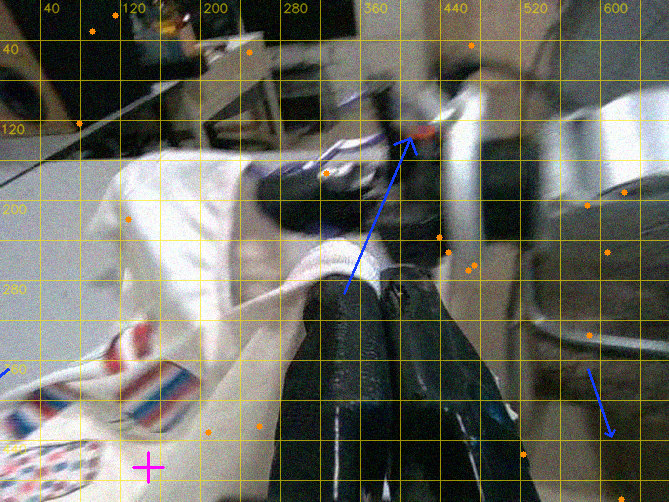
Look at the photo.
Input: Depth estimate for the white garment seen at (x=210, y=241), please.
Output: 27.1 centimeters.
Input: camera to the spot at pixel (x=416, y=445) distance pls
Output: 6.0 centimeters.
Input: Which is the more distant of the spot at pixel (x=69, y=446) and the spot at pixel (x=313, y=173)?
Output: The spot at pixel (x=69, y=446).
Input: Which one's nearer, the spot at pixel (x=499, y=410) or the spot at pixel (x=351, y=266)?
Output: The spot at pixel (x=499, y=410).
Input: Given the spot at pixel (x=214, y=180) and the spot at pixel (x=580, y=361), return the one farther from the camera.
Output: The spot at pixel (x=580, y=361).
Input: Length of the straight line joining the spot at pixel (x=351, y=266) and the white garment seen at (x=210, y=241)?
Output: 20.0 centimeters.
